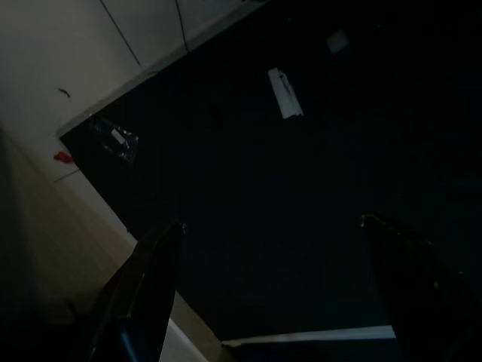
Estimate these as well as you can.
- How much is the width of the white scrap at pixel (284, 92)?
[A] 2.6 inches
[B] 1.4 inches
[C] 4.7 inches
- [B]
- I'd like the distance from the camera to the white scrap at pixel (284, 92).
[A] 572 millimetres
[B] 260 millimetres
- [A]
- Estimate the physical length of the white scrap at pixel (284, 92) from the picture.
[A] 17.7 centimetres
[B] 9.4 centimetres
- [B]
